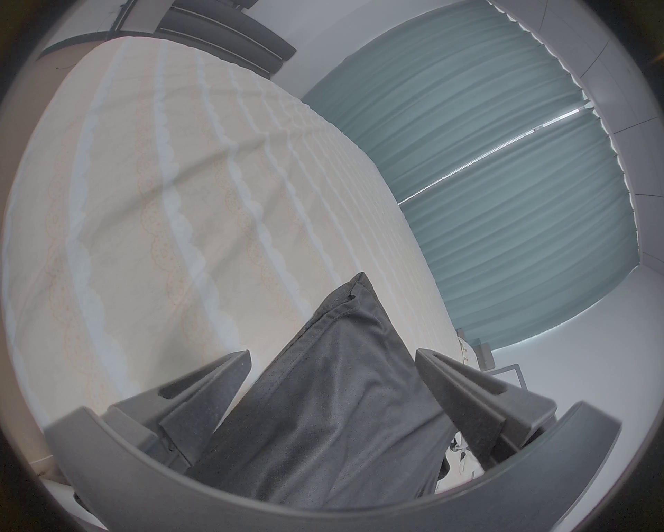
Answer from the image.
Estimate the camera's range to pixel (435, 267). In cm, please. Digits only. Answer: 143.9
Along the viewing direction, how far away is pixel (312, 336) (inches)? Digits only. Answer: 6.5
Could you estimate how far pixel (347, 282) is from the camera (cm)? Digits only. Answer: 25.4
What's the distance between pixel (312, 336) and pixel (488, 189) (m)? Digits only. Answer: 1.687
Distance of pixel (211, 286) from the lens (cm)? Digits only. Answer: 11.4
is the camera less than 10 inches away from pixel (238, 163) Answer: yes
